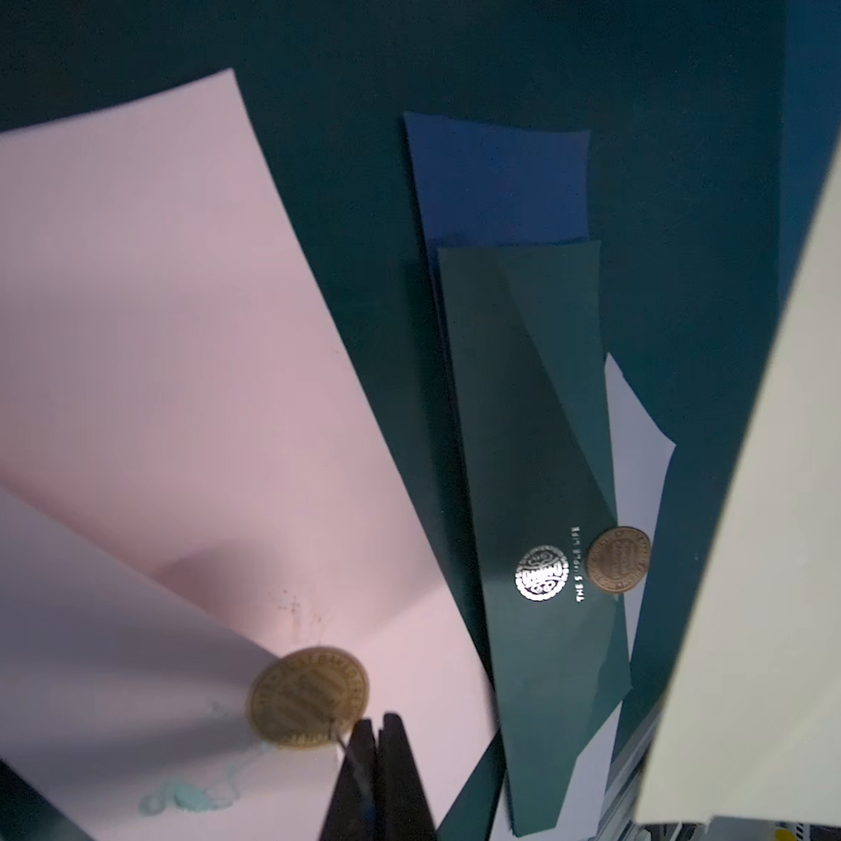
Wiping the photo from its right edge toward its left edge, which gets reached sooner, the gold seal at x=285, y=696 or the pink envelope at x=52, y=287?
The gold seal.
If the gold seal were moved slightly rightward in the frame, would it get farther from the pink envelope in the image?
Yes.
In a y-up frame laid over the photo, is the y component of the offset vector from the gold seal toward the pink envelope negative or positive?
Positive.
